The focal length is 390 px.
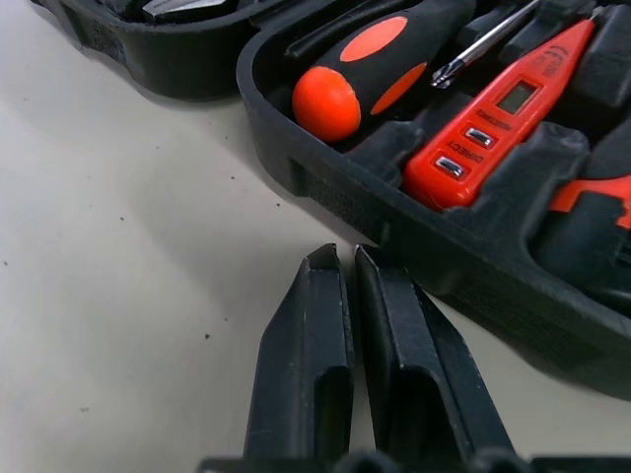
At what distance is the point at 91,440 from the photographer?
0.265 feet

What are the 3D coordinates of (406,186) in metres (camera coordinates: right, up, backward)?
(0.023, 0.013, -0.098)

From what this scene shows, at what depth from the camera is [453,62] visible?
12.1 cm

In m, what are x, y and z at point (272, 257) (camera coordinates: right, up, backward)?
(-0.012, -0.005, -0.105)

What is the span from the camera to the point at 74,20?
0.138m

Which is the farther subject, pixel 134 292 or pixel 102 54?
pixel 102 54

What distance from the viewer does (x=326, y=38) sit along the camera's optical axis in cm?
11.7

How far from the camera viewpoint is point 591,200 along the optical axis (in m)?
0.090

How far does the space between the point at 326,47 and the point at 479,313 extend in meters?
0.087

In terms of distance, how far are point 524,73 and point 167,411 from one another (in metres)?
0.130

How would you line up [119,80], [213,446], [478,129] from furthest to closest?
[119,80] → [478,129] → [213,446]

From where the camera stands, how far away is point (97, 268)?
10.2cm

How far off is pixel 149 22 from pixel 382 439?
13.9 centimetres

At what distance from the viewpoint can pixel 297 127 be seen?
0.304ft

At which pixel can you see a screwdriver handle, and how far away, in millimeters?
(375, 58), 108 millimeters

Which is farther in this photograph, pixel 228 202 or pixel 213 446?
pixel 228 202

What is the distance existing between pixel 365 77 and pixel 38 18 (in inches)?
6.08

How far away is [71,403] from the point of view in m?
0.085
